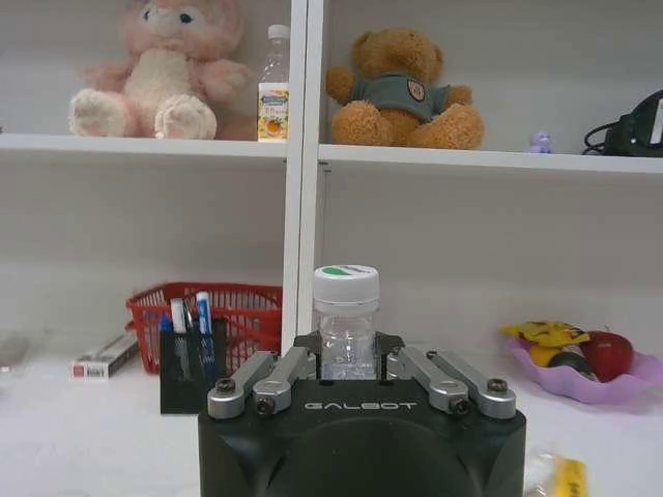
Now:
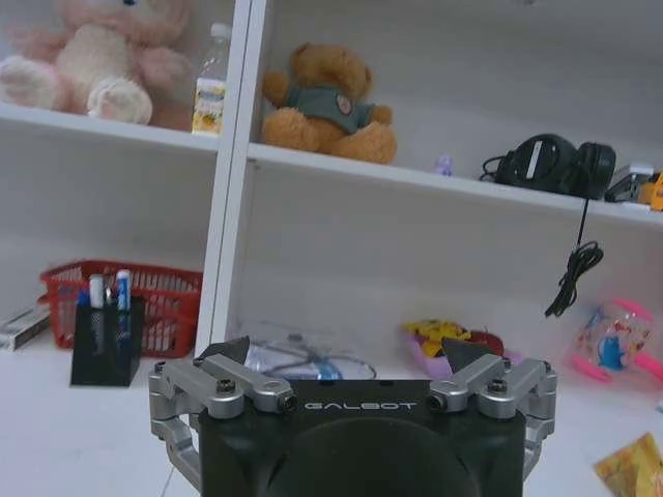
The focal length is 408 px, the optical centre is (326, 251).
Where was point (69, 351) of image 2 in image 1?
[158, 377]
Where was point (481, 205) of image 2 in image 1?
[585, 185]
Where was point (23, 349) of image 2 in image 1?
[116, 376]
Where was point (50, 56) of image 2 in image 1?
[118, 85]
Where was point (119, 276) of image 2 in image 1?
[199, 298]
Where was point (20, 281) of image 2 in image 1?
[111, 307]
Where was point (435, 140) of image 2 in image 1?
[522, 117]
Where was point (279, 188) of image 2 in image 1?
[351, 191]
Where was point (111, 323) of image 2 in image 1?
[194, 347]
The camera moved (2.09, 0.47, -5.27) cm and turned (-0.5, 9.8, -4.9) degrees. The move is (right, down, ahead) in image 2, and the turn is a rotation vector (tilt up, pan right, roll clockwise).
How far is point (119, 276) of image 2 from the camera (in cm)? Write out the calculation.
Match in image 1: (199, 298)
Lens distortion: small
With the camera's turn undone = (199, 298) rotated by (0.5, -9.8, 4.9) degrees = (114, 283)
Disparity in y = 283 - 276 = 7 px, too small to triangulate
Estimated depth ≈ 58.1 cm
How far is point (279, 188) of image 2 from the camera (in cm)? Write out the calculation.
Match in image 1: (351, 191)
Lens distortion: small
With the camera's turn undone = (351, 191) rotated by (0.5, -9.8, 4.9) degrees = (286, 187)
Disparity in x = 286 - 279 = 7 px, too small to triangulate
Estimated depth ≈ 78.4 cm
